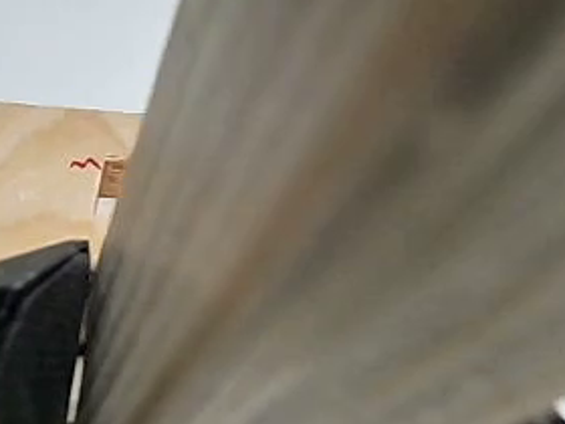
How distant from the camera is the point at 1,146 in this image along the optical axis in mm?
231

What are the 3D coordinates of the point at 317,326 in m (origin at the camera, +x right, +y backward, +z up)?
(0.003, -0.057, -0.010)

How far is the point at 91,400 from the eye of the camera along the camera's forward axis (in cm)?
8.4

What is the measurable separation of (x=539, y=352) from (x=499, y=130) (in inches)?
0.74

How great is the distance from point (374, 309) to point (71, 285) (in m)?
0.05

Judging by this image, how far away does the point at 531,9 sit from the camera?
4.0cm

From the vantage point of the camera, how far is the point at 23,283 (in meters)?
0.07

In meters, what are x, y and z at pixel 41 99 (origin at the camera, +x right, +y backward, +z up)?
(-0.117, -0.286, 0.055)

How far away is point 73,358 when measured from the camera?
82 mm

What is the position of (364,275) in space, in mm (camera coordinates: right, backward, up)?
(7, -52, -5)

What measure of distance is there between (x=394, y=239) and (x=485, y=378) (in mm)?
16

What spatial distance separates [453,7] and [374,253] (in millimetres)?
19

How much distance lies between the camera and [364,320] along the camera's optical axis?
5.4 centimetres

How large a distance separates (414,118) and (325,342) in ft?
0.07

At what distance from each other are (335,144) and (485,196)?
1.1 cm

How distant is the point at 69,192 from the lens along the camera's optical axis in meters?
0.22

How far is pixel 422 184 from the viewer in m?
0.05

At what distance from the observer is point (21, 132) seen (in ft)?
0.78
